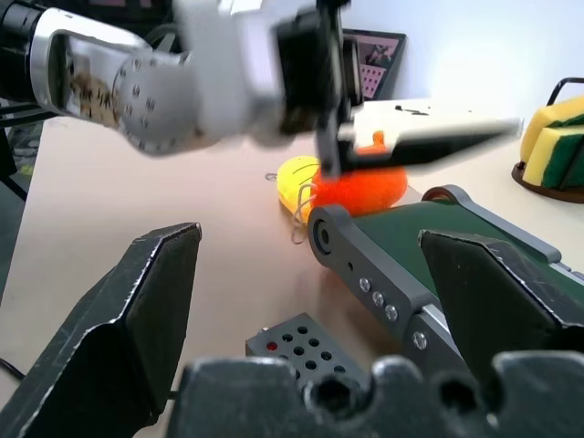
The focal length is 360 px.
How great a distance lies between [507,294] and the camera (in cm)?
6.7

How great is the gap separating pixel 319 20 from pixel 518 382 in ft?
0.441

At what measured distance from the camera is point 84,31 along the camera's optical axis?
0.208 m

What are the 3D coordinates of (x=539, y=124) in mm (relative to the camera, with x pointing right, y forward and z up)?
(302, 426, 113)

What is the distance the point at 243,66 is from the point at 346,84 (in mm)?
67

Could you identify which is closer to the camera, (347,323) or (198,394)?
(198,394)

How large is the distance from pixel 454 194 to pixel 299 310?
0.140 metres

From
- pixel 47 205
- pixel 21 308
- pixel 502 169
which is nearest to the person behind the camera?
pixel 21 308

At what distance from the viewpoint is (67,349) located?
0.055 meters

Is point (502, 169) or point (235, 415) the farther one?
point (502, 169)

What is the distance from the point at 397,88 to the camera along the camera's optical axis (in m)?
0.895

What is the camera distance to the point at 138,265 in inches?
2.68

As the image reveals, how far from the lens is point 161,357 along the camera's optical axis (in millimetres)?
70

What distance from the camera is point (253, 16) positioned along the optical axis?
119 millimetres

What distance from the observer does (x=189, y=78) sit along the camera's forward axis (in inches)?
6.97

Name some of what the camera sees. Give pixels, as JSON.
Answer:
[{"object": "toy", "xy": [361, 187]}]

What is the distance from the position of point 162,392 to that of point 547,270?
217 mm

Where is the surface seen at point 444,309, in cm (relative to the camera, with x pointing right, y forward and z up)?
(4.1, 9.3, -2.4)
